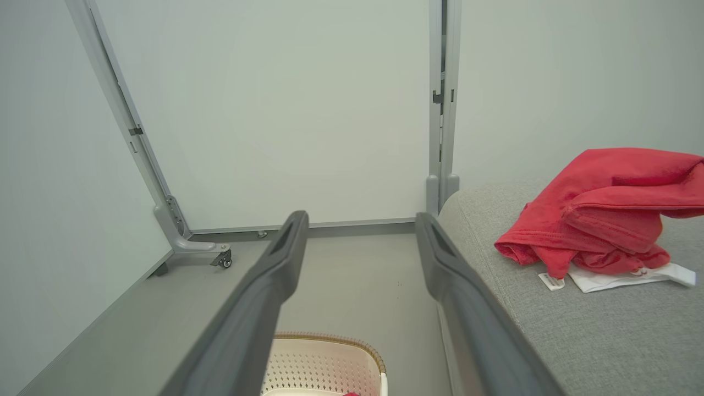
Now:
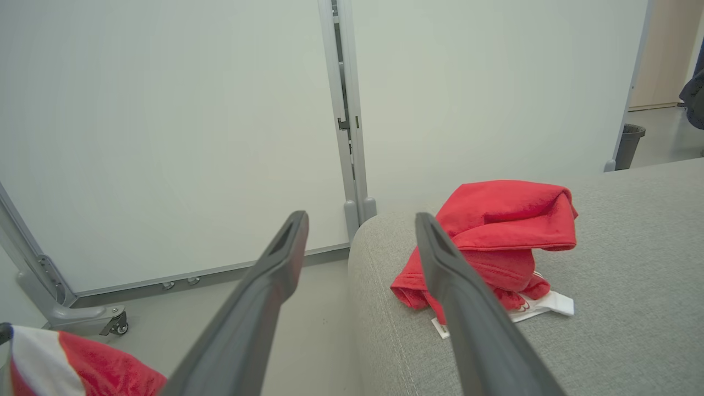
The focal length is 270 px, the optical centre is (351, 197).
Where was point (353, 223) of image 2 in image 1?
[433, 197]
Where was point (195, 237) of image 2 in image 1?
[289, 195]
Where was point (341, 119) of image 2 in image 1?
[436, 91]
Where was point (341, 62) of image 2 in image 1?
[443, 34]
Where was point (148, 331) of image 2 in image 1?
[246, 268]
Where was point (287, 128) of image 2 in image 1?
[382, 99]
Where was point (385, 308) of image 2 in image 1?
[485, 263]
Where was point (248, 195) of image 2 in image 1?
[338, 161]
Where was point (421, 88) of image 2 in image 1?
[526, 62]
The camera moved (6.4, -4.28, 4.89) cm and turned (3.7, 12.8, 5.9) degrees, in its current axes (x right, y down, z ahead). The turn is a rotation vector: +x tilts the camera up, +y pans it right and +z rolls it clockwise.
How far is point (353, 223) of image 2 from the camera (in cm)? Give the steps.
Same point in image 1: (433, 197)
Lens distortion: small
Corrected for the turn = (433, 197) rotated by (-3.7, -12.8, -5.9) degrees = (371, 209)
Shift in x = 371 − 353 = 18 px
Pixels from centre = 371 − 351 = 20 px
Depth = (focal length × move right − pixels from centre × move ahead) / shift = (270 × 6.4 − 20 × 4.89) / 18 = (1728 − 97.8) / 18 = 1630.2 / 18 = 90.6 cm
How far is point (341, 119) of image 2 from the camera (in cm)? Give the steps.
Same point in image 1: (436, 91)
Lens distortion: small
Corrected for the turn = (436, 91) rotated by (-3.7, -12.8, -5.9) degrees = (362, 110)
Shift in x = 362 − 341 = 21 px
Pixels from centre = 362 − 351 = 11 px
Depth = (focal length × move right − pixels from centre × move ahead) / shift = (270 × 6.4 − 11 × 4.89) / 21 = (1728 − 53.79) / 21 = 1674.21 / 21 = 79.7 cm
